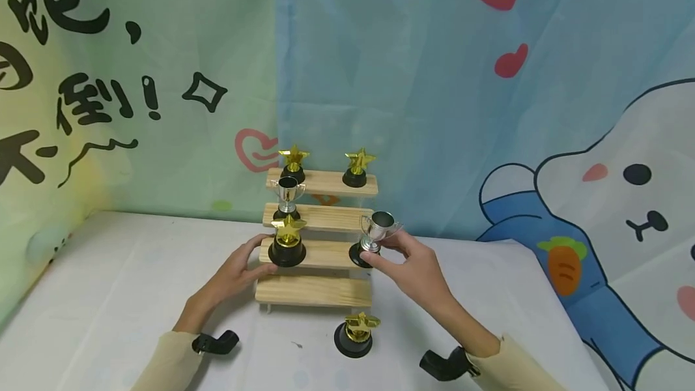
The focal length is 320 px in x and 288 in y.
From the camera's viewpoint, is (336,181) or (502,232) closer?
(336,181)

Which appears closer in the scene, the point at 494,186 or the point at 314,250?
the point at 314,250

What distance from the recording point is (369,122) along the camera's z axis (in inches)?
21.03

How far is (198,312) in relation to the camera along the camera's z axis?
0.48 m

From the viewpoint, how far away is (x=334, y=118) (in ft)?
1.75

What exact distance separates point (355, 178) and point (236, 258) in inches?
10.26

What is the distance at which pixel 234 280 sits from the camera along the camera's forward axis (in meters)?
0.53

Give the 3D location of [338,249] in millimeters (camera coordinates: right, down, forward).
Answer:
(-18, 107, 582)

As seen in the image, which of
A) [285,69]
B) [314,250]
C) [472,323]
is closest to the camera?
[472,323]

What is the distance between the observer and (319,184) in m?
0.58

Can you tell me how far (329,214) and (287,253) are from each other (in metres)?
0.11

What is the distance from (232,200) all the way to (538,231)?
677 mm

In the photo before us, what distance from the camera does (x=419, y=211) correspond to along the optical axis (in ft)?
2.33

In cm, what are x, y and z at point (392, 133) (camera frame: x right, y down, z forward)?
(7.5, -11.6, 55.0)

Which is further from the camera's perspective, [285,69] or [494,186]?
[494,186]

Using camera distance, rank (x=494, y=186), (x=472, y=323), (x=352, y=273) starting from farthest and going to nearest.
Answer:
1. (x=494, y=186)
2. (x=352, y=273)
3. (x=472, y=323)

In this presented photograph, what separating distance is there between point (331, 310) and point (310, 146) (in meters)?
0.34

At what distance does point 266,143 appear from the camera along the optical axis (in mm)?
575

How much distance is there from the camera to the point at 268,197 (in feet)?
2.26

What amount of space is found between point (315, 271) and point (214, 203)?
0.28 m

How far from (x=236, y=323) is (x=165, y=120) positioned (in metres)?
0.41

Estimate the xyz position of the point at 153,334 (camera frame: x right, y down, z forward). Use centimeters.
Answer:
(-33.4, 26.6, 53.3)

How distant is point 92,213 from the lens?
2.164ft
